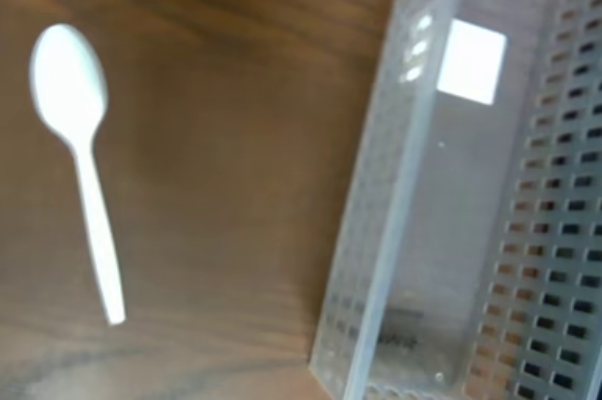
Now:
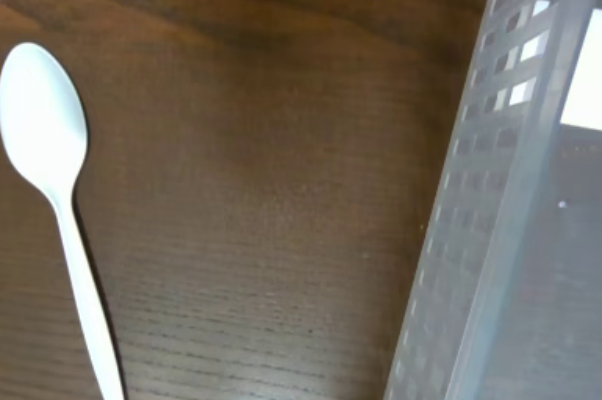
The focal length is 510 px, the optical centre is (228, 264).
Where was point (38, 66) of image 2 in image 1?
[71, 42]
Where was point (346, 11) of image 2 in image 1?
[294, 29]
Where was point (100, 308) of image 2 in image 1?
[110, 236]
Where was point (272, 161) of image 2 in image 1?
[242, 128]
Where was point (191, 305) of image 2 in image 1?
[179, 235]
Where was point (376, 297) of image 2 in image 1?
[314, 232]
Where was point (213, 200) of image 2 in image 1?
[198, 154]
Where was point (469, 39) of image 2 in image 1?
[373, 55]
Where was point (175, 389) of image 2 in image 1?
[164, 304]
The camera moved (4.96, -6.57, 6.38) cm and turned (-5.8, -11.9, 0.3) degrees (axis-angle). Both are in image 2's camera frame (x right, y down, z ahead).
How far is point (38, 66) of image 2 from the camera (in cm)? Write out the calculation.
In image 1: (71, 42)
Lens distortion: small
With the camera's turn undone = (71, 42) rotated by (5.8, 11.9, -0.3) degrees = (175, -11)
Parallax in x = 175 − 38 = 137 px
Pixels from centre = 175 − 228 = -53 px
Depth = (focal length × move right − pixels from centre × move ahead) ÷ parallax = (510 × 4.96 − (-53) × 6.38) ÷ 137 = (2529.6 − (-338.14)) ÷ 137 = 2867.74 ÷ 137 = 20.9 cm
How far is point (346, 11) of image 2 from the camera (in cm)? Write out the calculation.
In image 1: (294, 29)
Lens distortion: small
With the camera's turn undone = (294, 29) rotated by (5.8, 11.9, -0.3) degrees = (412, -52)
Parallax in x = 412 − 346 = 66 px
Pixels from centre = 412 − 228 = 184 px
Depth = (focal length × move right − pixels from centre × move ahead) ÷ parallax = (510 × 4.96 − 184 × 6.38) ÷ 66 = (2529.6 − 1173.92) ÷ 66 = 1355.68 ÷ 66 = 20.5 cm
